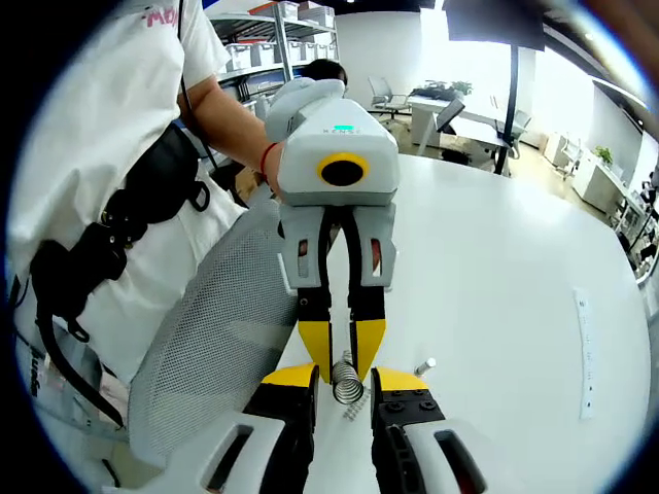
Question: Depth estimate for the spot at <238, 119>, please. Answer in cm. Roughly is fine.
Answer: around 19 cm

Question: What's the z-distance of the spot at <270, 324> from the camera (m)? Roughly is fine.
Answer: around 0.33 m

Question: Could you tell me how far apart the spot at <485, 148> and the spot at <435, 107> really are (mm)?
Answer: around 804 mm

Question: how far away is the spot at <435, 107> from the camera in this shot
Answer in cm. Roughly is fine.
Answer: around 144 cm

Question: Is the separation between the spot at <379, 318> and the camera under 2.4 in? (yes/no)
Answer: no

